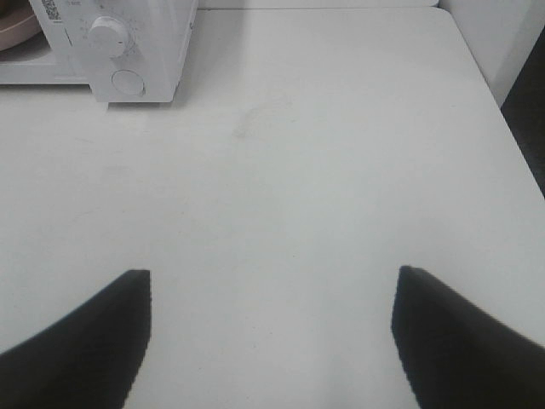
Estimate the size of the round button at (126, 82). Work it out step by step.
Real size ~ 3.3 cm
Edge pixels: (112, 82), (143, 82)
Size in pixels = 143 - 112 = 31 px
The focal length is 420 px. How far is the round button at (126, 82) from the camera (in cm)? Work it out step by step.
Depth = focal length * real size / size in pixels = 420 * 3.3 / 31 = 44.7 cm
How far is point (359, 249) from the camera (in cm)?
38.3
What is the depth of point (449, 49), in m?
0.585
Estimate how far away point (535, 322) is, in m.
0.337
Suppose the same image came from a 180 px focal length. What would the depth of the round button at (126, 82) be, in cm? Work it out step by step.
Depth = focal length * real size / size in pixels = 180 * 3.3 / 31 = 19.2 cm
